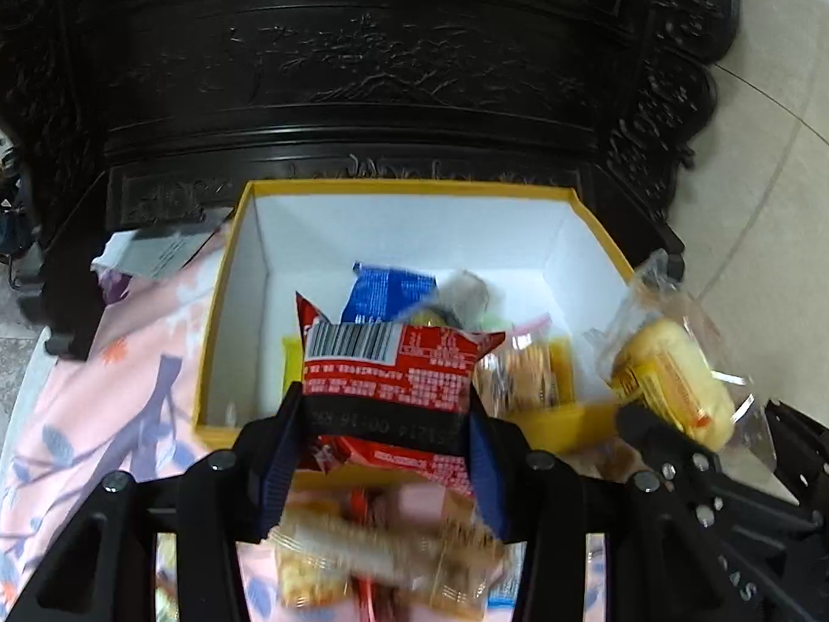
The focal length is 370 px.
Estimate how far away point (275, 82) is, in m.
0.317
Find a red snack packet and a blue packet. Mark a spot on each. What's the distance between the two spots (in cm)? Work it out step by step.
Red snack packet: pixel (385, 389), depth ≈ 10.0 cm
Blue packet: pixel (385, 293), depth ≈ 32.6 cm
Gap across the image ≈ 2.7 cm
Depth gap = 32.6 - 10.0 = 22.6 cm
Straight-line distance = sqrt(gap across the image^2 + depth gap^2) = sqrt(2.7^2 + 22.6^2) = 22.8 cm
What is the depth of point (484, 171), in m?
0.406
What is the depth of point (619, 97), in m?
0.342
